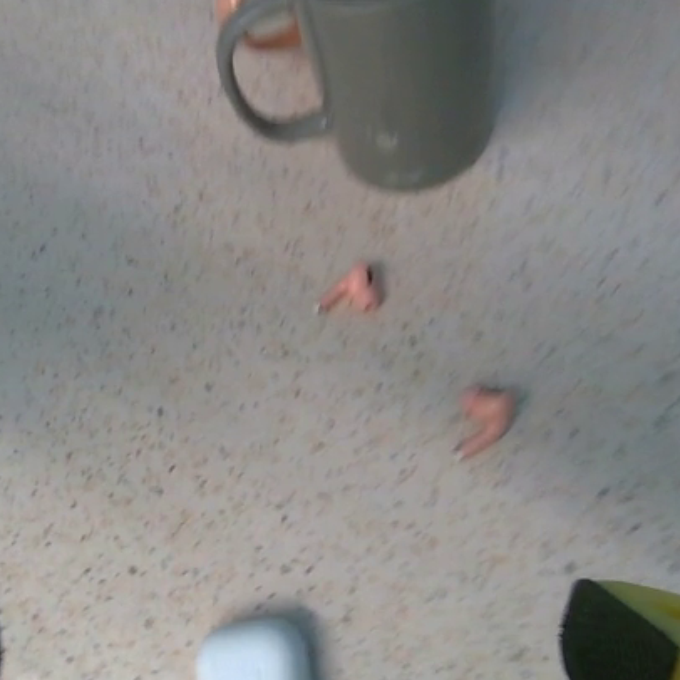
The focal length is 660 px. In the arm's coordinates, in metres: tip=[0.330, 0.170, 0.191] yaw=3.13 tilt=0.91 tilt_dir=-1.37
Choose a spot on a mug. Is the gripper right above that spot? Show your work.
Mug: pixel (396, 34)
Going straight down, the gripper lands at: (402, 646)
Gap right in the picture ≈ 0.026 m
Gap up in the picture ≈ 0.199 m
Picture right, in the arm's axes = (cos(yaw), sin(yaw)) = (cos(3.13), sin(3.13)) = (-1.000, 0.012)
Picture up, in the arm's axes = (-sin(yaw), cos(yaw)) = (-0.012, -1.000)
Move = gap right × picture right + gap up × picture up = 0.026 × (-1.000, 0.012) + 0.199 × (-0.012, -1.000) = (-0.028, -0.199) m
Goal = tip + move = (0.330, 0.170) + (-0.028, -0.199) = (0.302, -0.029) m
Length of the move = √((-0.028)² + (-0.199)²) = 0.201 m
Lined up (within 0.02 m)? 0.201 ≥ 0.02, so no
